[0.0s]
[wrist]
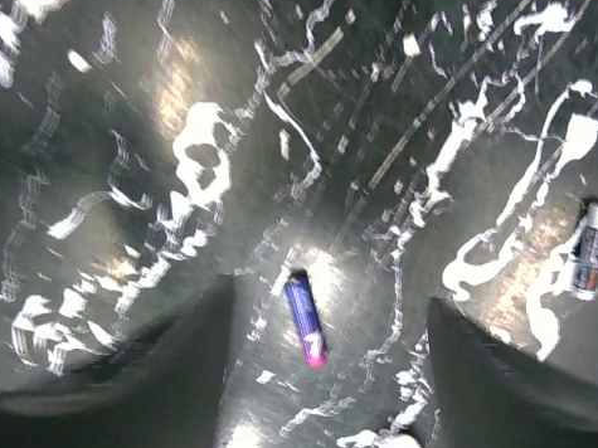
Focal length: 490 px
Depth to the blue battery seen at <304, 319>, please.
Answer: 9 in.
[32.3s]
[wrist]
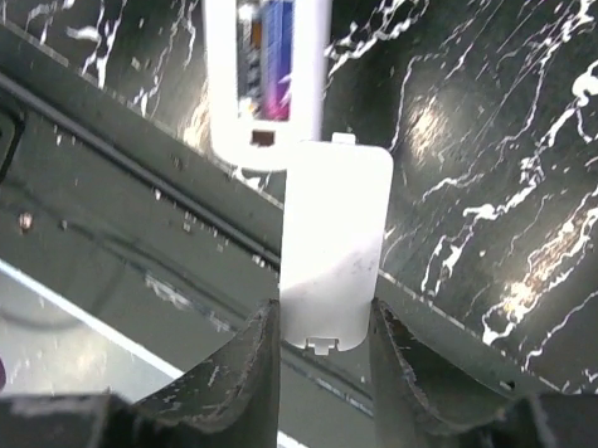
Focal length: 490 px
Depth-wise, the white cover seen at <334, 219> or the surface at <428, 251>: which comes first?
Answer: The white cover seen at <334, 219>.
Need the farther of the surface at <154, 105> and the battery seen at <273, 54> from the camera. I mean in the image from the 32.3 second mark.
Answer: The surface at <154, 105>.
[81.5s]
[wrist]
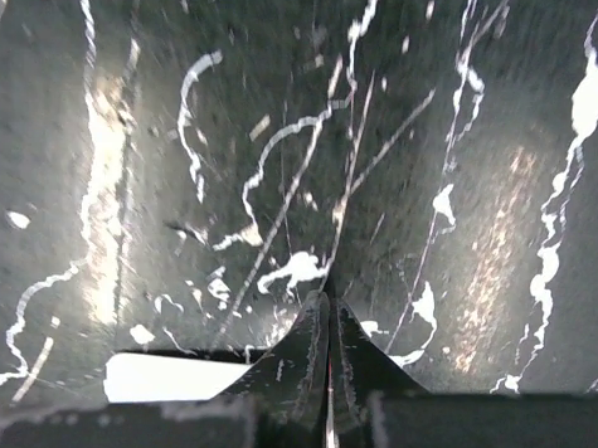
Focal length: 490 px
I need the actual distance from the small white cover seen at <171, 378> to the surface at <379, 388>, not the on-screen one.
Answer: 4 in.
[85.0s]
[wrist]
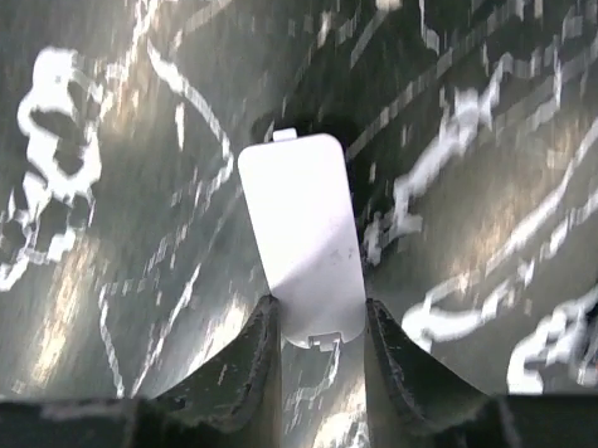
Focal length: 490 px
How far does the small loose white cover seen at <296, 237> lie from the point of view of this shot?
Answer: 5 in.
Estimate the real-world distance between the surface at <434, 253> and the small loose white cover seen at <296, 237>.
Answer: 2 in.
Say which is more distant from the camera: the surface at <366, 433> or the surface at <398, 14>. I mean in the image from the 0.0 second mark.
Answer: The surface at <366, 433>.
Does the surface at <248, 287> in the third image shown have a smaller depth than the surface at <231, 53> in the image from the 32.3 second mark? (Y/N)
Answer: Y.
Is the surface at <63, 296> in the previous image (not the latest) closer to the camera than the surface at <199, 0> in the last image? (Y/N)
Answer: N.
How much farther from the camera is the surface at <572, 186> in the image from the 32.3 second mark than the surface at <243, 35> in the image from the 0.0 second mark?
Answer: 4 in.
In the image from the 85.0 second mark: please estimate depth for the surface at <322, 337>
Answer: 6 in.
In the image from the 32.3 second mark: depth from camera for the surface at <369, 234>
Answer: 5 in.
